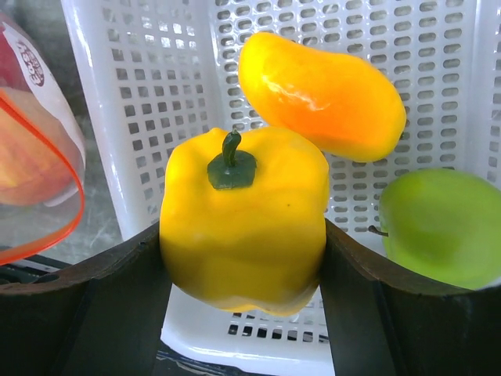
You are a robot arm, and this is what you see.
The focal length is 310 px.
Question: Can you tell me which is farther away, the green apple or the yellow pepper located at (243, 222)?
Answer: The green apple

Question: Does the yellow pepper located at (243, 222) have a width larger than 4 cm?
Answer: Yes

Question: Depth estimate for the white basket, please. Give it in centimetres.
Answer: 20.0 cm

